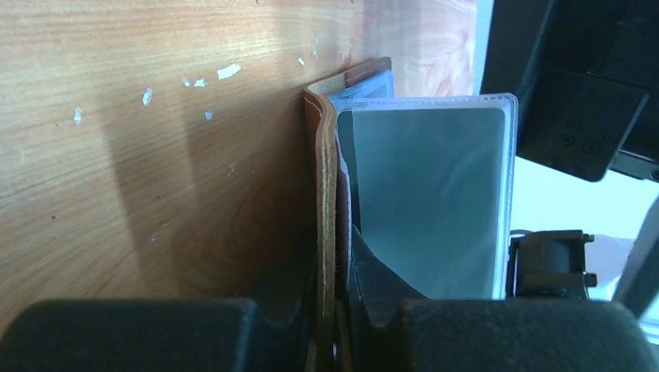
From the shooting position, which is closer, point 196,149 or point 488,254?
point 196,149

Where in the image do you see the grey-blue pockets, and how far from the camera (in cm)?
(429, 186), 13.4 cm

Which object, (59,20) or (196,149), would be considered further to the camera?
(196,149)

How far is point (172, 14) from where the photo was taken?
8.3 centimetres

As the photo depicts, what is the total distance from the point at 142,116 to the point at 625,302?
0.473ft

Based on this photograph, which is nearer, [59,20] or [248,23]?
[59,20]

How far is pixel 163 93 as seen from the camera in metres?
0.083

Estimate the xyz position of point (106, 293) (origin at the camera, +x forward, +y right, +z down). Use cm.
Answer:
(7.6, -4.2, 2.0)

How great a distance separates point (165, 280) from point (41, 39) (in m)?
0.052

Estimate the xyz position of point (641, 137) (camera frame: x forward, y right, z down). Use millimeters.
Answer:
(162, 128, -20)

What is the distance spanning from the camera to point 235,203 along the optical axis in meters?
0.109

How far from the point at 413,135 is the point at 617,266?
34.7cm

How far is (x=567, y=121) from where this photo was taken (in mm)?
168

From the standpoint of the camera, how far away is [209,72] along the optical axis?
0.312 ft

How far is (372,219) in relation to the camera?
0.144 meters

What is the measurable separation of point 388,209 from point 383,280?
52 mm

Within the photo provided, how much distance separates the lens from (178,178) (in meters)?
0.090

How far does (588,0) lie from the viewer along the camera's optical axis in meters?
0.142
